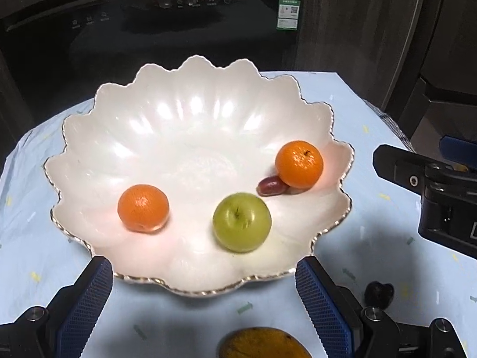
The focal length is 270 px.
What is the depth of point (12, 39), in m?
0.357
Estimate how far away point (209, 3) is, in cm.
39.1
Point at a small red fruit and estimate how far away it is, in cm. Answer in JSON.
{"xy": [272, 186], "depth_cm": 25.6}
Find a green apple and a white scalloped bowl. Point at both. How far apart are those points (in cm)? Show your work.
Green apple: pixel (241, 222), depth ≈ 20.7 cm
White scalloped bowl: pixel (190, 135), depth ≈ 32.2 cm
Gap across the image ≈ 10.0 cm
Depth gap = 32.2 − 20.7 = 11.5 cm
Distance = √(gap across the image² + depth gap²) = √(10.0² + 11.5²) = 15.2 cm
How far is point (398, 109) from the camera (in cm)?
59.2
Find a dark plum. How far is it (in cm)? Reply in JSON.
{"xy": [378, 294], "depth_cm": 18.1}
